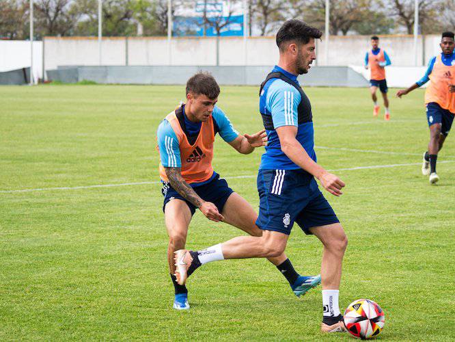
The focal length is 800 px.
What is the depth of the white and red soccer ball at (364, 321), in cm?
524.6
